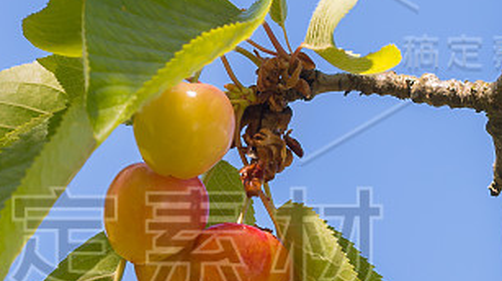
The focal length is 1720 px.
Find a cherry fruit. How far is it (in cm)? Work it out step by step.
Pixel: (185, 129)
Edges: (143, 156), (228, 102)
Size in the image = √((228 - 143)² + (156 - 102)²) = 101 px
Physical size ≈ 1.9 cm
Distance = focal length × physical size / size in the image = 1720 × 1.9 / 101 = 32.4 cm
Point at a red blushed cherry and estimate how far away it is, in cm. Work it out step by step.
Pixel: (152, 213)
Edges: (105, 219), (206, 208)
Size in the image = √((206 - 105)² + (219 - 208)²) = 102 px
Physical size ≈ 2.0 cm
Distance = focal length × physical size / size in the image = 1720 × 2.0 / 102 = 33.7 cm
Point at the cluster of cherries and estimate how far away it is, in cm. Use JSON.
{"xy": [180, 219], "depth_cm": 34.6}
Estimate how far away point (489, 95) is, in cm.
36.1
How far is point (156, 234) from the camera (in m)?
0.346
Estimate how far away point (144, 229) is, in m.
0.346
